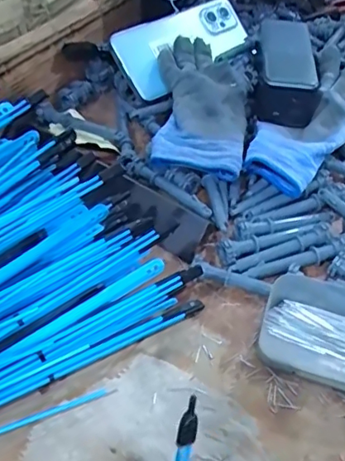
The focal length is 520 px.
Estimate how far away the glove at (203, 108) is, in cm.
50.4
